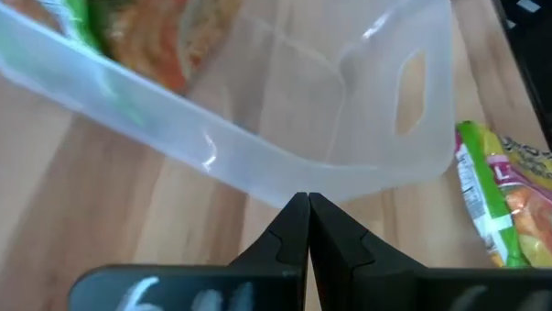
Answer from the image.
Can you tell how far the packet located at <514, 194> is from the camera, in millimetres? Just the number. 177
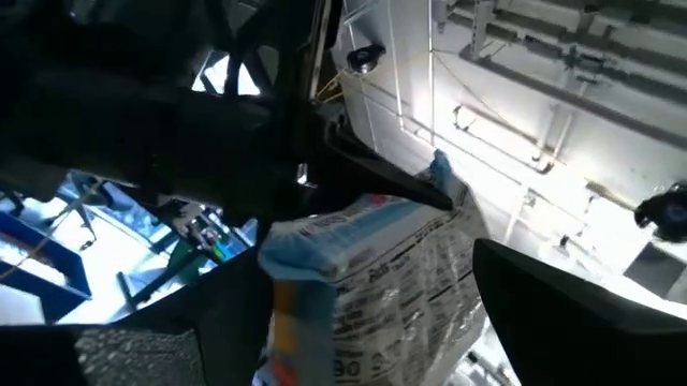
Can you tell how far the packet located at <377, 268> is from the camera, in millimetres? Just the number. 127
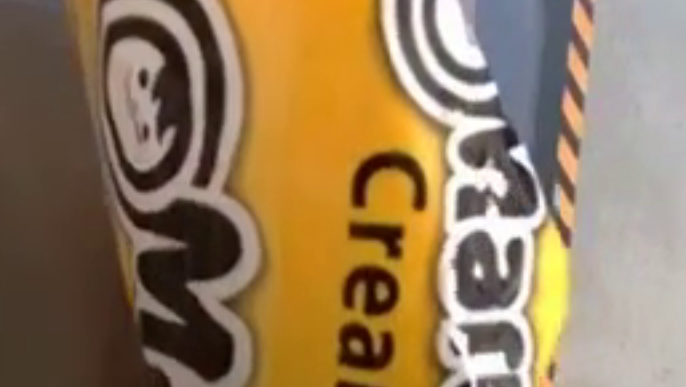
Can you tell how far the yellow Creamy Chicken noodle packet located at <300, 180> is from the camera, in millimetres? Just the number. 62
